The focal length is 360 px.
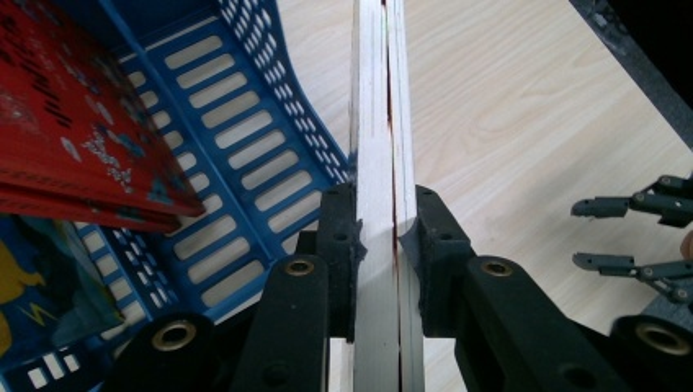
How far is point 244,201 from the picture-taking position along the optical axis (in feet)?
1.077

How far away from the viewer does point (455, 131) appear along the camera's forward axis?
0.377m

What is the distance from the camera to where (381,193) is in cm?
9.1

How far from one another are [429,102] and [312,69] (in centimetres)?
12.8

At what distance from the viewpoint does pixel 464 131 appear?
379 millimetres

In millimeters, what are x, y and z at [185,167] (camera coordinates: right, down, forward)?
(-148, -26, 328)

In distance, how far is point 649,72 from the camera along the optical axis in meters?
1.139

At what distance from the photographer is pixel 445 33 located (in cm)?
40.0

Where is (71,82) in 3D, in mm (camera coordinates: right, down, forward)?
(-160, -66, 206)

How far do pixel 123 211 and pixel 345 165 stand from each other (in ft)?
0.490

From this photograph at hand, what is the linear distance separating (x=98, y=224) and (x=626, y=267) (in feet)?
1.199

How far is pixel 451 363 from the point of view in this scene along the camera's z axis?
12.91 inches

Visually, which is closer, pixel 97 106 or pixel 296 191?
pixel 97 106

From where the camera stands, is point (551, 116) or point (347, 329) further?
point (551, 116)

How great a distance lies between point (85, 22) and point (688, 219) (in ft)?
1.679

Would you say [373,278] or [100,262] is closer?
[373,278]

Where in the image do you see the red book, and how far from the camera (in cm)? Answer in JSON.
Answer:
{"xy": [74, 123], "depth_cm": 18.1}

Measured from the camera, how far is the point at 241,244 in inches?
12.64
